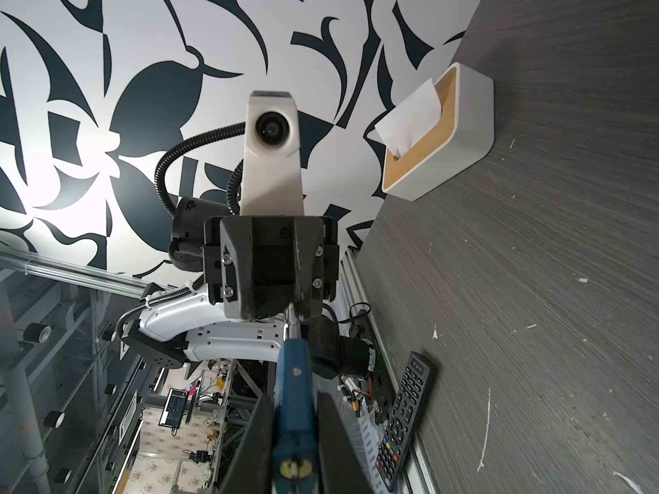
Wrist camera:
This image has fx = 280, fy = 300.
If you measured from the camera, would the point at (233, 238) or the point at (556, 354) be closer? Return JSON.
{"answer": "point at (233, 238)"}
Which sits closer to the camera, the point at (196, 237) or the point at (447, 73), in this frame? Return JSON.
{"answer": "point at (196, 237)"}
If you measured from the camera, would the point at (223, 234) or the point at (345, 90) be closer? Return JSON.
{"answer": "point at (223, 234)"}
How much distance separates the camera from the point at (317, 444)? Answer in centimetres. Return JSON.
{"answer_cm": 7}
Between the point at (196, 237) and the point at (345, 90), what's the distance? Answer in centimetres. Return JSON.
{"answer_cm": 48}
